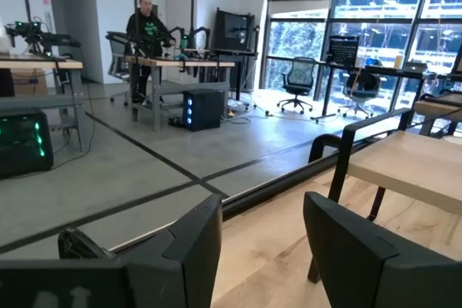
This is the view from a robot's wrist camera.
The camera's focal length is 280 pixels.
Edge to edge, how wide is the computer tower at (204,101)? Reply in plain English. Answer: Approximately 1.6 feet.
